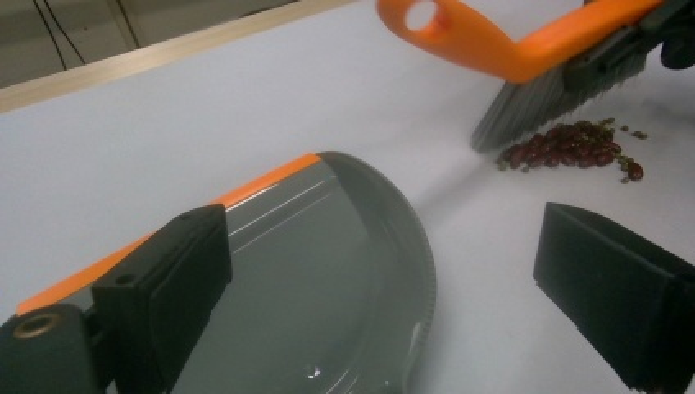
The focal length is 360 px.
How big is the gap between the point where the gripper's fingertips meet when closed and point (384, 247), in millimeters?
81

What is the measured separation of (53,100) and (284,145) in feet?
0.682

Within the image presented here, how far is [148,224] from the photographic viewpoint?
8.21 inches

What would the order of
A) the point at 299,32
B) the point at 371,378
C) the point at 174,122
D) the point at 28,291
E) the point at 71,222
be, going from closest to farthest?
the point at 371,378 < the point at 28,291 < the point at 71,222 < the point at 174,122 < the point at 299,32

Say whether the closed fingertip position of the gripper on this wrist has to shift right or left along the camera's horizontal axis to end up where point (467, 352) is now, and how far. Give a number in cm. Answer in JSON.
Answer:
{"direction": "right", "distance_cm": 4.5}

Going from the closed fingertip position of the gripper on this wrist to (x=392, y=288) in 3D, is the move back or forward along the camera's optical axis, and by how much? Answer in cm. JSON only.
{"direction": "forward", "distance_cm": 6.7}

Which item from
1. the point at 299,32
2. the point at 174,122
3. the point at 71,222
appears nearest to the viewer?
the point at 71,222

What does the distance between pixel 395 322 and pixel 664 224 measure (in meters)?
0.176

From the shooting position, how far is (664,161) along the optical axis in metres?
0.248

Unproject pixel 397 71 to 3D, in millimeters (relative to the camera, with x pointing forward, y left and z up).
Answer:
(331, -46, 117)

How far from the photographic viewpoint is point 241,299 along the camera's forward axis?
17.5cm

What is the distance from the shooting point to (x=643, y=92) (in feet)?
1.015

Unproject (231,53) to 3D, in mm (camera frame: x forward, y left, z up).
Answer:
(354, 116, 143)

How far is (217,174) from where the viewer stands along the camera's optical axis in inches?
9.34

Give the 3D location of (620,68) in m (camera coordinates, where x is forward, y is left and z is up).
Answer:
(0.218, -0.169, 0.080)

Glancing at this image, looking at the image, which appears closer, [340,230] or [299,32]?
[340,230]

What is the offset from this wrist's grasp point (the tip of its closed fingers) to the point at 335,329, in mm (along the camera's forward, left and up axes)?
(52, 15, -54)

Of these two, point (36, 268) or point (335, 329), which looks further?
point (36, 268)

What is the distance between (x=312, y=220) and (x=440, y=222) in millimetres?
75

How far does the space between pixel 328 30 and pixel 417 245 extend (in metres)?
0.310

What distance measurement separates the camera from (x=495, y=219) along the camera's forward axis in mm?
212

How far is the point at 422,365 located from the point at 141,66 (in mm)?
394

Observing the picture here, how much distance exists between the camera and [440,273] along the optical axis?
0.187m

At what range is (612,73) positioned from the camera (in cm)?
21.9

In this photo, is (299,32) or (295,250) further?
(299,32)

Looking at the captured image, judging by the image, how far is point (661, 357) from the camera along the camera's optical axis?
0.061m

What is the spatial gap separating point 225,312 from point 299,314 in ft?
0.116
